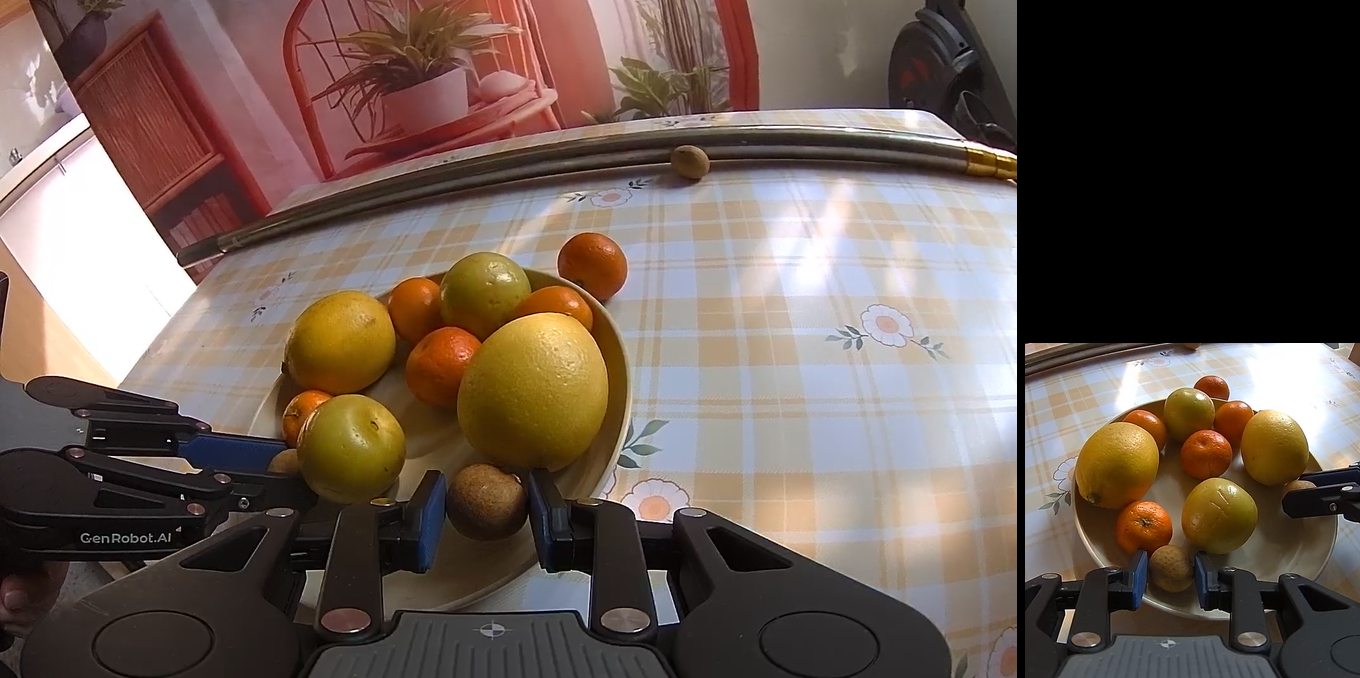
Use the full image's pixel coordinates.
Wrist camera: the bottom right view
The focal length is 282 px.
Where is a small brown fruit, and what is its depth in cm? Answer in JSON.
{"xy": [1172, 568], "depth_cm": 13.9}
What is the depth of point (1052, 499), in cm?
20.4
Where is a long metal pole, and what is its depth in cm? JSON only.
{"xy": [1037, 362], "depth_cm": 30.0}
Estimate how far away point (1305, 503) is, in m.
0.168
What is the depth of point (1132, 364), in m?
0.334
